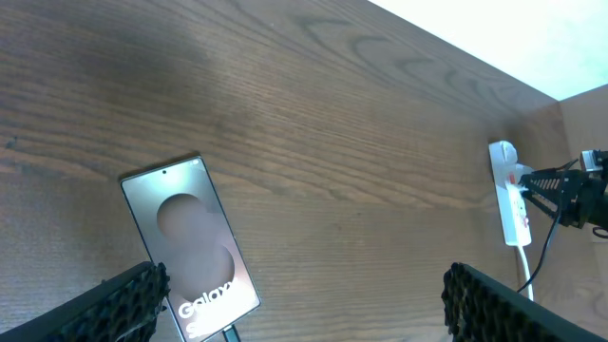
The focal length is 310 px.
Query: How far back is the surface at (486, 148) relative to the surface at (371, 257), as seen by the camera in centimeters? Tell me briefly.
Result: I'd say 22.1 cm.
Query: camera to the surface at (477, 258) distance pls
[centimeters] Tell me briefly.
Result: It's roughly 53.3 cm from the lens.
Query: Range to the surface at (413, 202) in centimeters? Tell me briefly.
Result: I'd say 47.7 cm.
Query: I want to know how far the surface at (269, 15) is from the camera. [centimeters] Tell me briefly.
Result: The camera is 40.7 cm from the surface at (269, 15).
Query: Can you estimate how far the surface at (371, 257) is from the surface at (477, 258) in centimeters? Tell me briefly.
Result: roughly 24.7 cm
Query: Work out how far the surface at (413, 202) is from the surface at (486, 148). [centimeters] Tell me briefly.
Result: That's roughly 27.4 cm.
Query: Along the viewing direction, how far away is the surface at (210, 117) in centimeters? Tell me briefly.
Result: Approximately 33.4 cm.
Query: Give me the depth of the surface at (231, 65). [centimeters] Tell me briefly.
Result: It's 36.2 cm away.
